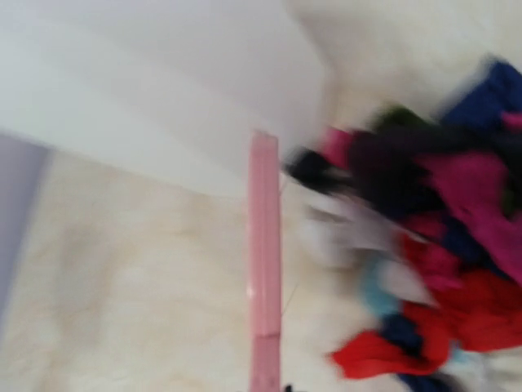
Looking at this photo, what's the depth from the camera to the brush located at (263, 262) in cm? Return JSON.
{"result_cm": 11.5}

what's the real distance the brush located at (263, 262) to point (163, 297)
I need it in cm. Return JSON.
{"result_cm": 27.5}

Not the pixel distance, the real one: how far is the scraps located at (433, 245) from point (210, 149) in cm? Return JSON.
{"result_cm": 14.4}

